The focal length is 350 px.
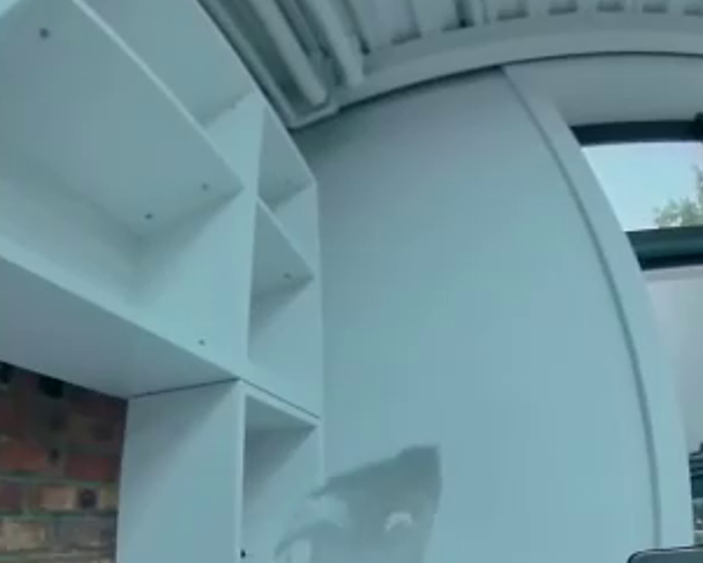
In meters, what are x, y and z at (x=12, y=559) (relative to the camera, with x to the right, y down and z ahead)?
(-0.451, 0.339, 0.233)

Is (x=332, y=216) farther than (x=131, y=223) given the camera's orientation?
Yes

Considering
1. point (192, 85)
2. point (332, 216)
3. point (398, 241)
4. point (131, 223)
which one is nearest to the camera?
point (131, 223)

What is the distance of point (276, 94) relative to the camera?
1.413 m

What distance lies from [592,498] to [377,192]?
3.795 feet

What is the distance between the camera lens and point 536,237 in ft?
3.577

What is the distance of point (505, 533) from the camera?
2.213 feet

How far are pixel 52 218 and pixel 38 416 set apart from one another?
309 mm

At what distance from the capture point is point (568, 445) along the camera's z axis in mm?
757

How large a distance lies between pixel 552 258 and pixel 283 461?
0.937 meters

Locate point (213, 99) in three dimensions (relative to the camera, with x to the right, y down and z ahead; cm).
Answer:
(-27.8, -41.5, 74.9)

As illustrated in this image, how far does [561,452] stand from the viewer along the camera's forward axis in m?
0.752

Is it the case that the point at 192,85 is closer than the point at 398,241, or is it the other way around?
the point at 192,85

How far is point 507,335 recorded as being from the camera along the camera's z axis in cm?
94.6

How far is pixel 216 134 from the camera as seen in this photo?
72.8cm

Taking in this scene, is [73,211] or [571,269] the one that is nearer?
[73,211]

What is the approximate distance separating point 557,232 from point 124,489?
49.87 inches

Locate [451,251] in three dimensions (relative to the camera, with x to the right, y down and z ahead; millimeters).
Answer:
(307, -99, 1136)

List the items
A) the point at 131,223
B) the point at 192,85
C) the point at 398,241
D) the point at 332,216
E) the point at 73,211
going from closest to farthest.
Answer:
the point at 73,211, the point at 131,223, the point at 192,85, the point at 398,241, the point at 332,216

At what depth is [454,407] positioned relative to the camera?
2.871 feet

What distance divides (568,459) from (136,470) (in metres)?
0.927

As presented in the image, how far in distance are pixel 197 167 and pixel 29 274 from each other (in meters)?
0.373

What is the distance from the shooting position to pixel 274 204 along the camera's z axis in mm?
988
